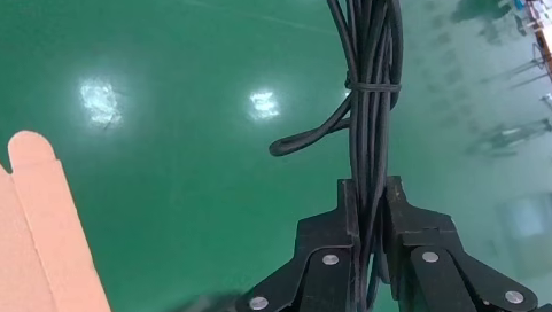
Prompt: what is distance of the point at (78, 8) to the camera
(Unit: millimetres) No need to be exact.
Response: 672 millimeters

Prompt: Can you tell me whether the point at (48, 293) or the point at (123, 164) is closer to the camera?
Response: The point at (48, 293)

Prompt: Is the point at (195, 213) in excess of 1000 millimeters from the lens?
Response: Nope

